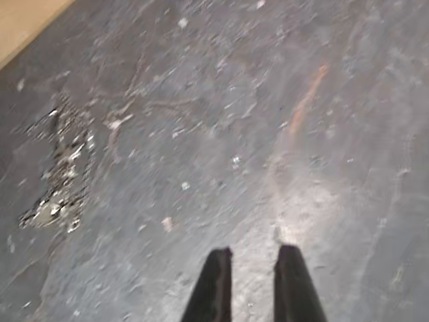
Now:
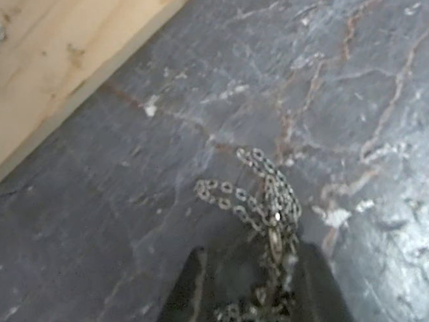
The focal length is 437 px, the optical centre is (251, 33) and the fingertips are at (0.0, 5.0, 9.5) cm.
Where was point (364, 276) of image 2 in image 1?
[129, 148]
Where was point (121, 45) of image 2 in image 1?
[9, 53]
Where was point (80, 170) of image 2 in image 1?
out of view
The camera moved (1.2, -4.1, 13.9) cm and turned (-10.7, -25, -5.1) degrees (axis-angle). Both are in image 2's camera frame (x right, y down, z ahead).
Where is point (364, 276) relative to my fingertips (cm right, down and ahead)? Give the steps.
Same point in image 1: (129, 148)
Lens distortion: small
Without the rotation = (129, 148) rotated by (10.7, 25, 5.1) degrees = (319, 59)
Parallax in y = 59 - 276 = -217 px
Pixels from centre = 59 - 33 = 26 px
Depth = (focal length * move down - pixels from centre * move ahead) / parallax = (437 * (-4.1) - 26 * 13.9) / (-217) = (-1791.7 - 361.4) / (-217) = -2153.1 / (-217) = 9.9 cm
Right of the camera: about 2.5 cm
Down from the camera: about 5.2 cm
From the fingertips = (right, down, depth) - fingertips = (2.5, 5.2, 9.9) - (0.0, 5.0, 9.5) = (2.5, 0.2, 0.4) cm
Between the fingers? maybe
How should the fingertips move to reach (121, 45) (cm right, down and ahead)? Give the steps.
Same point in image 1: (9, 53)
Lens distortion: small
Without the rotation = (9, 53) rotated by (10.7, 25, 5.1) degrees = (222, -39)
Parallax in x = 222 - 121 = 101 px
Pixels from centre = 222 - 251 = -29 px
Depth = (focal length * move right - pixels from centre * move ahead) / parallax = (437 * 1.2 - (-29) * 13.9) / 101 = (524.4 - (-403.1)) / 101 = 927.5 / 101 = 9.2 cm
Right of the camera = (x - centre x) * depth / focal length = (121 - 251) * 9.2 / 437 = -2.7 cm
Down from the camera = (y - centre y) * depth / focal length = (45 - 33) * 9.2 / 437 = 0.3 cm
From the fingertips = (right, down, depth) - fingertips = (-2.7, 0.3, 9.2) - (0.0, 5.0, 9.5) = (-2.7, -4.7, -0.3) cm
Between the fingers? no
